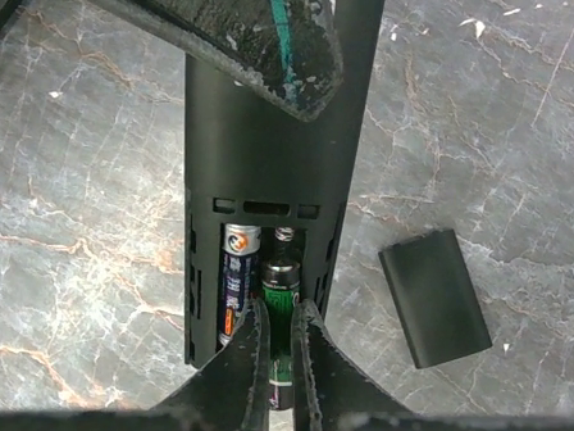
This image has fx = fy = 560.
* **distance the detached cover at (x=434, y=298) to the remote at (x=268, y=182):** 17.3 centimeters.
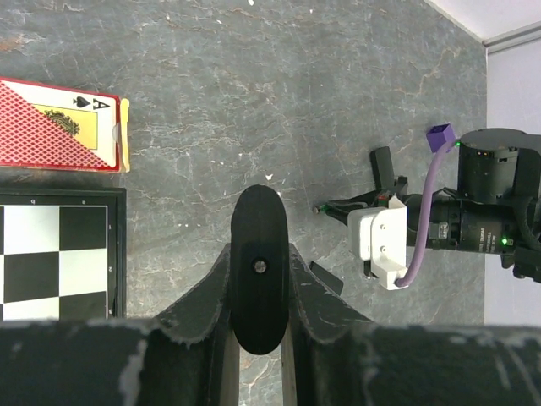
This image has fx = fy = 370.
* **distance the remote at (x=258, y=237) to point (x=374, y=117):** 51.2 centimeters.
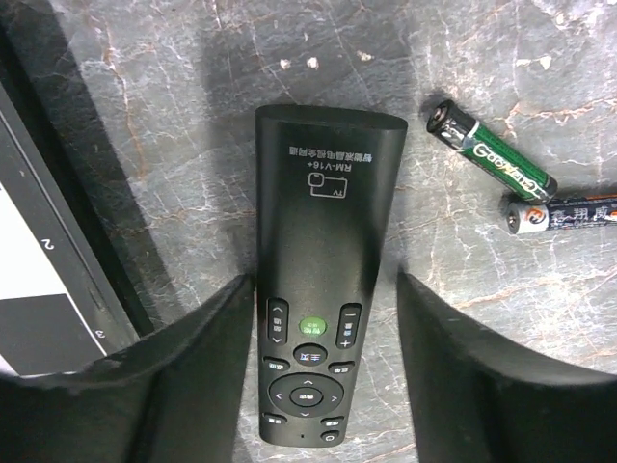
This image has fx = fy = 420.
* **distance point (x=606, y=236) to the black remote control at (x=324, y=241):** 9.7 centimeters.
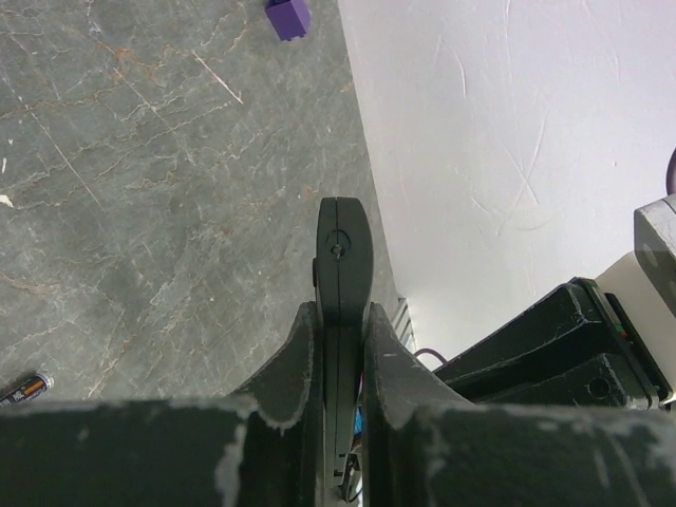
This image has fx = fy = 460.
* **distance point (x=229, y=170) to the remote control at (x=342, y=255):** 30.7 centimeters.
